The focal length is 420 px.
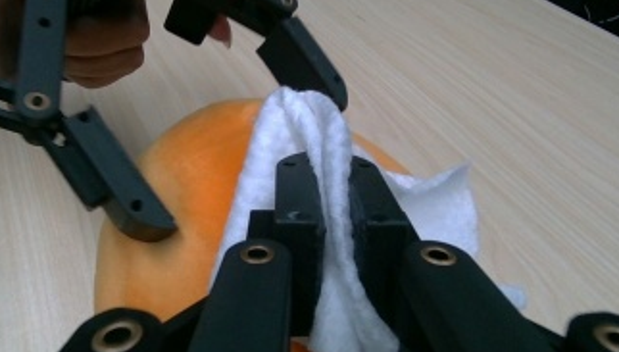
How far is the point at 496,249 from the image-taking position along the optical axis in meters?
0.245

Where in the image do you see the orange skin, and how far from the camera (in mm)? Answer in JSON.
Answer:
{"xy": [191, 185], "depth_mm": 108}

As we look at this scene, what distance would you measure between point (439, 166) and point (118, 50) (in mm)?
207

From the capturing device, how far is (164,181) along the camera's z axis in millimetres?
114

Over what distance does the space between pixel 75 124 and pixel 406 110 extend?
0.254 m

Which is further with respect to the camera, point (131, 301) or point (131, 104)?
point (131, 104)

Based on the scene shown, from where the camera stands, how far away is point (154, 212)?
0.099 metres

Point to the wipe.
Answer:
(325,177)

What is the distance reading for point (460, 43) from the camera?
40.6cm

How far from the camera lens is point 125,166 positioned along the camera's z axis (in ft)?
0.362

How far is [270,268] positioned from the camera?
64mm

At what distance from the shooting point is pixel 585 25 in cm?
47.5

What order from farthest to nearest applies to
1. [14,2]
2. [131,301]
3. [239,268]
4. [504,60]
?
[504,60] > [14,2] > [131,301] > [239,268]

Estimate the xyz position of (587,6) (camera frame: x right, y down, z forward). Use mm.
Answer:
(960, -588, 1482)

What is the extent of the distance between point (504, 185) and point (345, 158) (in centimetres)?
21.6

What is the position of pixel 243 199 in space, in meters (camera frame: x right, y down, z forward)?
(-0.015, 0.005, 0.096)

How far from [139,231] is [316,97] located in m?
0.065

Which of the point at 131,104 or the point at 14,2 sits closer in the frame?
the point at 14,2

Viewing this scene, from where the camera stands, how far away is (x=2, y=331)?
17.3cm
